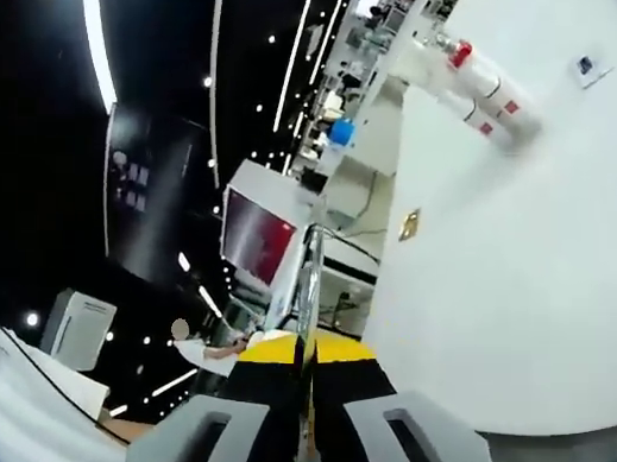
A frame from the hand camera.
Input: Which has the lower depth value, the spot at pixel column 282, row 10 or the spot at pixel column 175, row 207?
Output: the spot at pixel column 175, row 207
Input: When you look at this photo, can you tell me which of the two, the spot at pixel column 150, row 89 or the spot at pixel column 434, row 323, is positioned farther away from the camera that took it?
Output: the spot at pixel column 150, row 89
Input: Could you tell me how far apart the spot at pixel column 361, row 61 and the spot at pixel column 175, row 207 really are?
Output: 5.39 m
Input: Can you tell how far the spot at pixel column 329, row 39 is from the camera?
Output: 4.37 m
